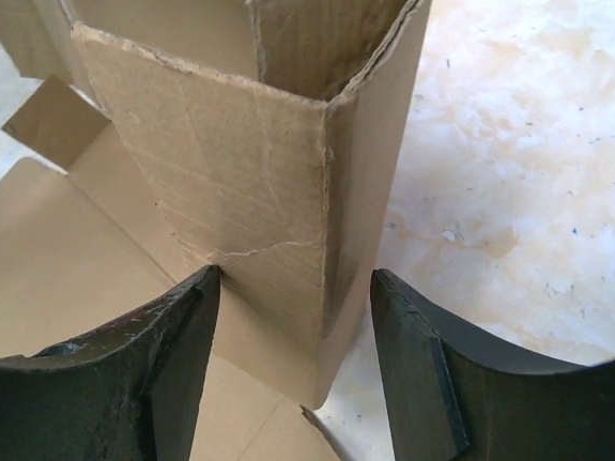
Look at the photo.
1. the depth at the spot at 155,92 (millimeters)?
85 mm.
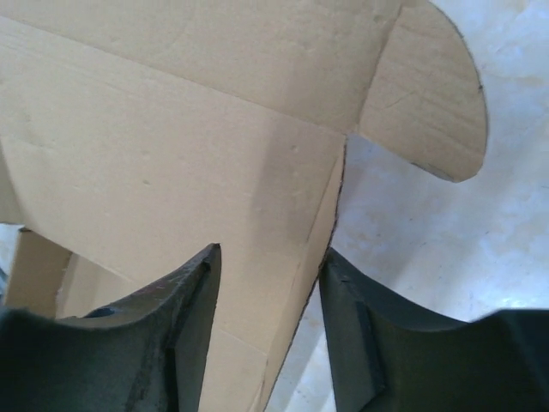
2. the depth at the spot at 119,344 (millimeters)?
51 mm.
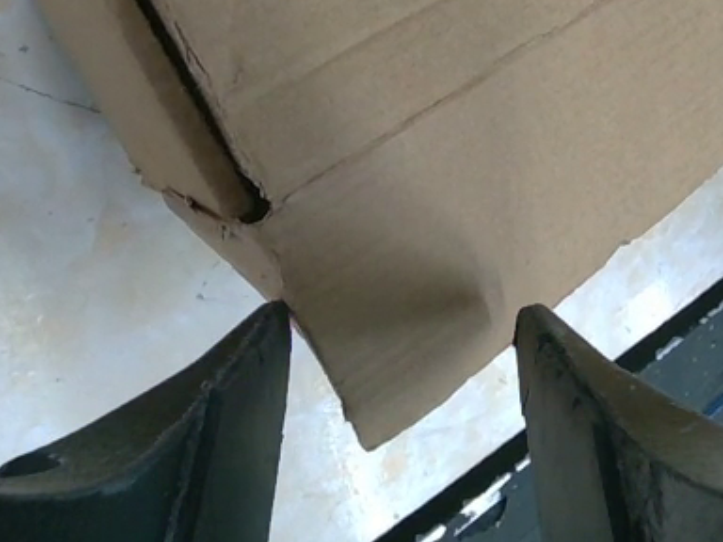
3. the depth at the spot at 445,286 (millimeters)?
144 mm.
